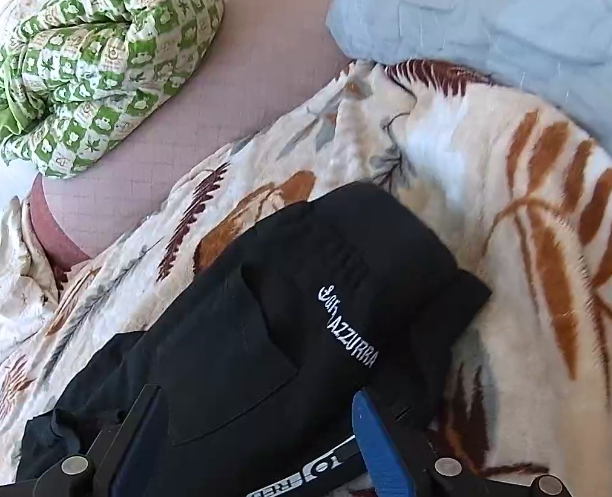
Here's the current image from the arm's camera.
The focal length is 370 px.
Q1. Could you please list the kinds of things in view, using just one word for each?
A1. Garment, blanket, bedding, gripper

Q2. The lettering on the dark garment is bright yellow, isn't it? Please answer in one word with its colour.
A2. White

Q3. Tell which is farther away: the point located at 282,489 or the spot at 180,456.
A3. the spot at 180,456

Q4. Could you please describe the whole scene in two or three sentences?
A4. A black garment with printed text lies crumpled on a cream blanket with a brown and grey leaf pattern. Behind it are a pinkish quilted surface, a bunched green and white printed fabric, and some pale blue-grey bedding. Two gripper fingers reach in from the bottom edge of the photo.

